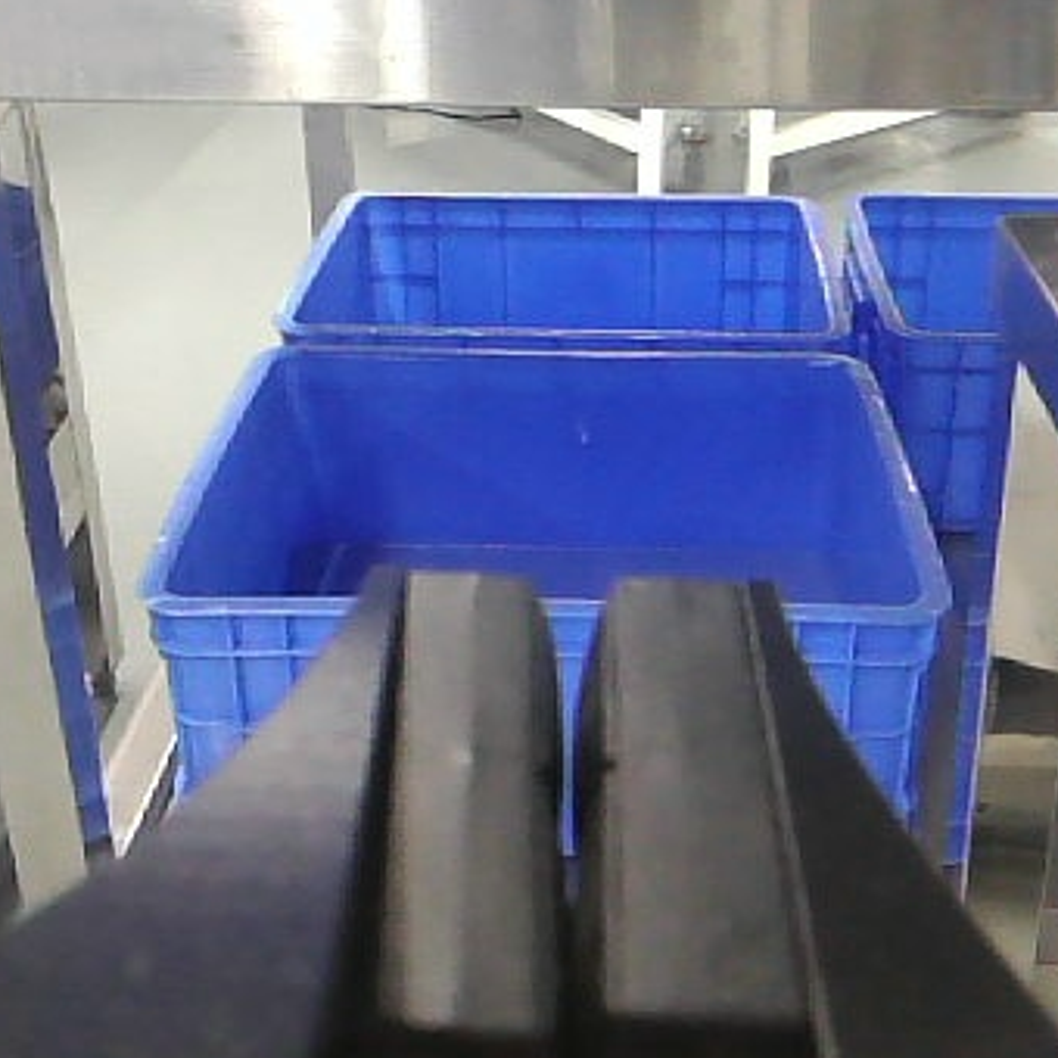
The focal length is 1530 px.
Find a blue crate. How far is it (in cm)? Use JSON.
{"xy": [427, 272], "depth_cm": 128.1}
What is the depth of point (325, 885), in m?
0.07
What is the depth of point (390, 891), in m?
0.08
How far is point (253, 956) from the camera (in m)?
0.07
